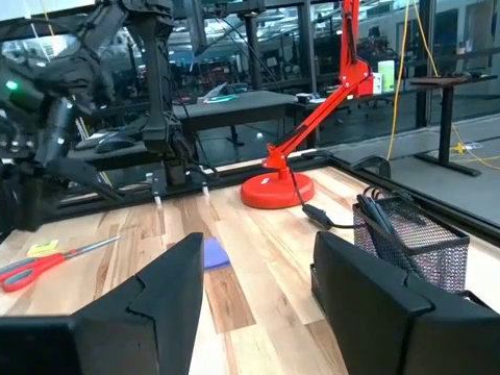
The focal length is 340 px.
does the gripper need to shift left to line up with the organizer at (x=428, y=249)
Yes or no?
No

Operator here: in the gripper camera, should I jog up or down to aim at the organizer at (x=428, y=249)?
Down

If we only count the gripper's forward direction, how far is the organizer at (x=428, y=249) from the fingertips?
About 14.3 centimetres

